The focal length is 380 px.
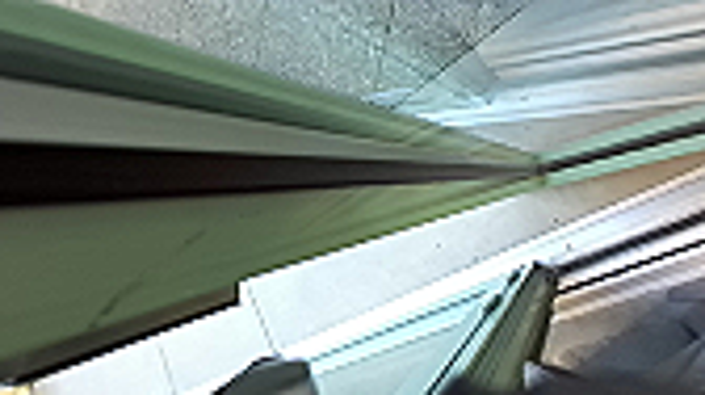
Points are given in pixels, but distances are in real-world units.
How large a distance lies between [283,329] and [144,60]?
1.268 meters

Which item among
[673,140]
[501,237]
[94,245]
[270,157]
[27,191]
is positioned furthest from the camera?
[501,237]

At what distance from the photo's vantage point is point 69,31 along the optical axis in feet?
0.453

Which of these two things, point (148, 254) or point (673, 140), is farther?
point (673, 140)

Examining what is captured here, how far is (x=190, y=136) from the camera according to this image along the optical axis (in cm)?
14.5

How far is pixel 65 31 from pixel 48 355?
0.361 feet

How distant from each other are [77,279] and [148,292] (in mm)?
25

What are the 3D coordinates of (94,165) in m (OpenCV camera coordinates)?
(-0.078, -0.010, 0.115)

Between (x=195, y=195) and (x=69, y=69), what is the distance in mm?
59

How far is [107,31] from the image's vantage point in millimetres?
149

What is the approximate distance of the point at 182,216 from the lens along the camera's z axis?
147 millimetres

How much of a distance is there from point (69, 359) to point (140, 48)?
0.120 meters

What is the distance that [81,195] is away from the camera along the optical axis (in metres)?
0.113

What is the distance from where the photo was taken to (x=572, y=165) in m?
0.787

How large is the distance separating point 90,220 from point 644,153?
32.89 inches

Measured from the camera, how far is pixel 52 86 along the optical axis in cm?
12.0

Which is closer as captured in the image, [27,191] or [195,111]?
[27,191]

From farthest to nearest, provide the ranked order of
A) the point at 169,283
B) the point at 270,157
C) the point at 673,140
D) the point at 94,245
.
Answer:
the point at 673,140
the point at 270,157
the point at 169,283
the point at 94,245

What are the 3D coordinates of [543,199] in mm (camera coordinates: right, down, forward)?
(460, 5, 906)

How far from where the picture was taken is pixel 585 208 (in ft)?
2.771

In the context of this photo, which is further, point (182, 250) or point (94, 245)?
point (182, 250)

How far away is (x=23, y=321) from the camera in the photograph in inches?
4.20

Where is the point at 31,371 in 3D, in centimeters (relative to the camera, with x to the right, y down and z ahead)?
(-9.7, 5.3, 11.5)
